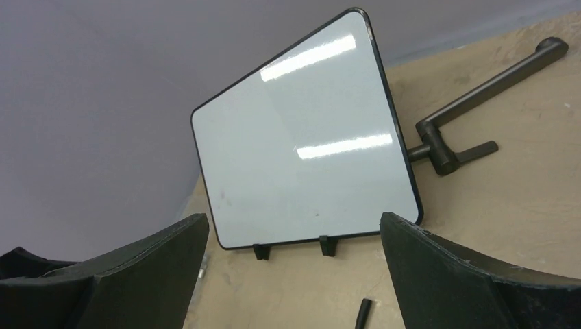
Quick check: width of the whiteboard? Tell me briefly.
28.5 centimetres

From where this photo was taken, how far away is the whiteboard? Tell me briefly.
45.7 centimetres.

